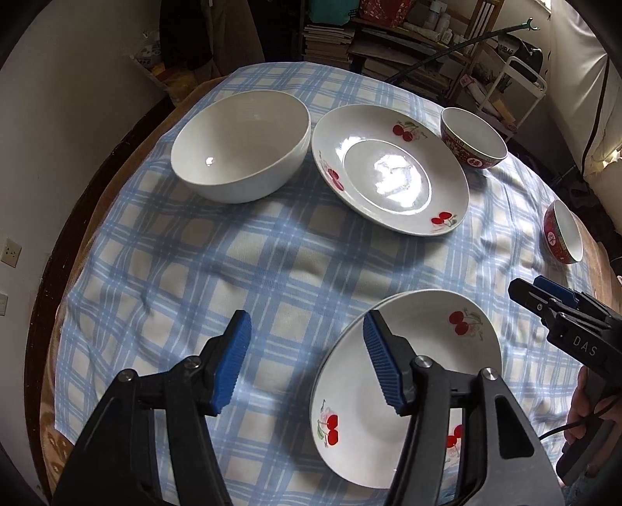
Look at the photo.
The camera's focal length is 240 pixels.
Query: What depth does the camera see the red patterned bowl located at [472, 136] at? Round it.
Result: 0.28 m
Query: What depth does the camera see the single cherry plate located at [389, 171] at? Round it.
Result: 0.25 m
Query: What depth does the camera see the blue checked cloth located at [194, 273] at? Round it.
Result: 0.20 m
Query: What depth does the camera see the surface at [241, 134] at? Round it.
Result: 0.23 m
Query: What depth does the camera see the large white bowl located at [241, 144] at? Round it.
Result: 0.24 m
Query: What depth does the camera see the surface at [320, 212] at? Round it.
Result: 0.22 m
